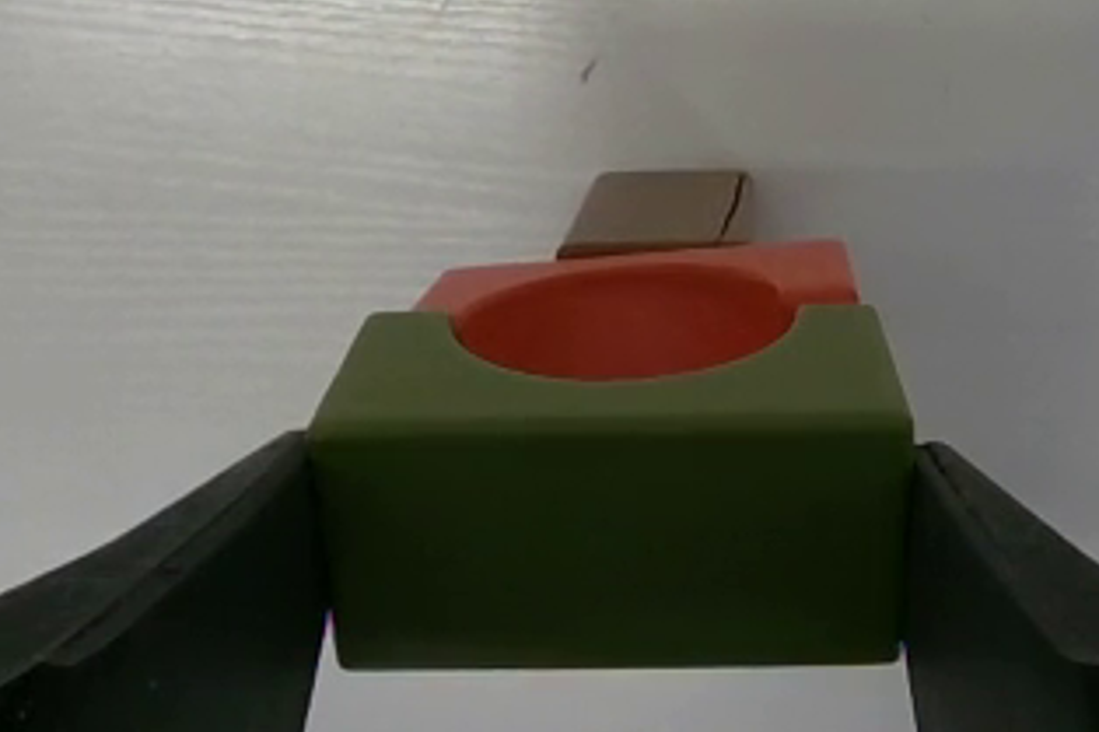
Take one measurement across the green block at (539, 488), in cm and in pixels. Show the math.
Physical size ≈ 5.8 cm
Edge pixels: (321, 492), (908, 483)
Size in the image = sqrt((908 - 321)^2 + (492 - 483)^2) = 587 px
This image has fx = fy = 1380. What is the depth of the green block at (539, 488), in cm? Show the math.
Distance = focal length * physical size / size in the image = 1380 * 5.8 / 587 = 13.6 cm
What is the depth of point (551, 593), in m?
0.138
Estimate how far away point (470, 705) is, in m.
0.289
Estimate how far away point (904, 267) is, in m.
0.260
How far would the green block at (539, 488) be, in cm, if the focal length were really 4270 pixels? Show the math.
Distance = focal length * physical size / size in the image = 4270 * 5.8 / 587 = 42.2 cm
